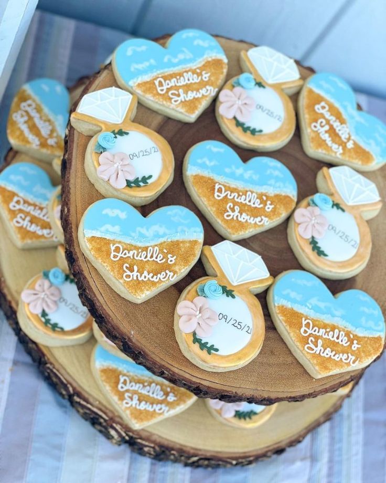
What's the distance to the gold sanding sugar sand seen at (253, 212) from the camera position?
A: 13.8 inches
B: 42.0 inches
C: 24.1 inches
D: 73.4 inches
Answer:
C
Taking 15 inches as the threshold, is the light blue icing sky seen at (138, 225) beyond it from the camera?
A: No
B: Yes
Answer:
B
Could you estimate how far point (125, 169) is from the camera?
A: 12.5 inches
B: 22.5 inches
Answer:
B
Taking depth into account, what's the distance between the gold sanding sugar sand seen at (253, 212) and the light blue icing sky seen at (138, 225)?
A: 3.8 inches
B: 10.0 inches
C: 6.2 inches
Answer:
A
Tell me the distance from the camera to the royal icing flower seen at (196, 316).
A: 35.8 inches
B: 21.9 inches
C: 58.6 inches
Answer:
B
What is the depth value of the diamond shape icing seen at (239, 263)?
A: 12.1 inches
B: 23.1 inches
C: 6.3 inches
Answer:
B
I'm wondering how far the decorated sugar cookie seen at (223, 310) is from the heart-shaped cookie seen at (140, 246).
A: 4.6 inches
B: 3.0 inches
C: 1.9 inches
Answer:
B
